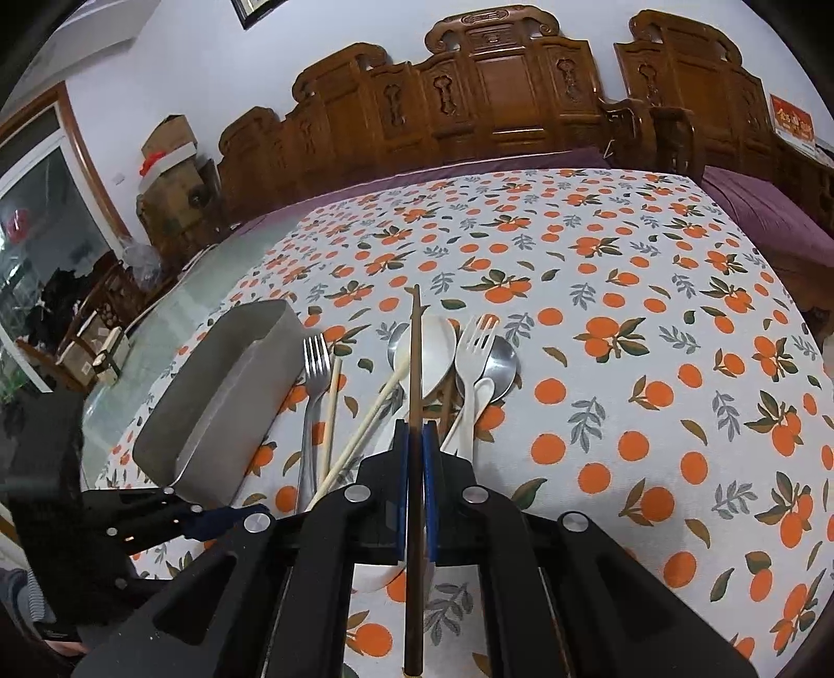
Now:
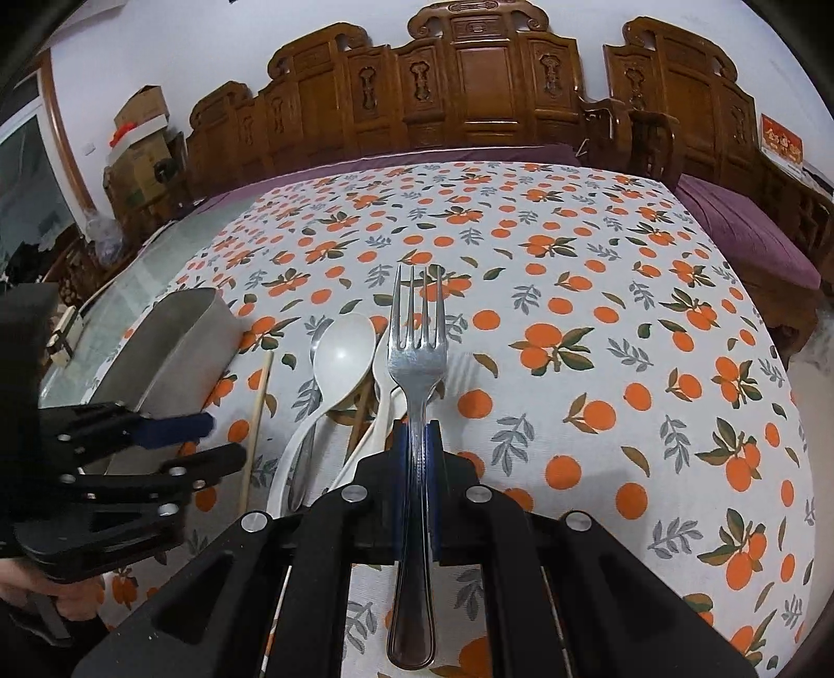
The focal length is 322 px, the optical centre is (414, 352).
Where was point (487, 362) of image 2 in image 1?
[556, 353]
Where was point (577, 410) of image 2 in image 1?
[639, 391]
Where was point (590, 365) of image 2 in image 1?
[646, 351]
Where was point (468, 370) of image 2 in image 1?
[540, 362]
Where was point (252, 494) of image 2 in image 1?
hidden
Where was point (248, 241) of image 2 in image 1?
[301, 258]
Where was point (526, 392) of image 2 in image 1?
[594, 378]
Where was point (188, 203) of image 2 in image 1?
[225, 227]
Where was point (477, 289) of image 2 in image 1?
[537, 290]
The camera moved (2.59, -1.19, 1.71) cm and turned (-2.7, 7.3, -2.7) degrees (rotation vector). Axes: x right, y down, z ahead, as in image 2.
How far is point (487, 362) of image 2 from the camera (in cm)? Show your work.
Match in image 1: (556, 353)
Lens distortion: too large to triangulate
Depth by eye ≈ 21.3 cm
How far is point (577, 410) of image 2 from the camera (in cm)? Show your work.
Match in image 1: (639, 391)
Lens distortion: too large to triangulate
Depth by eye ≈ 17.6 cm
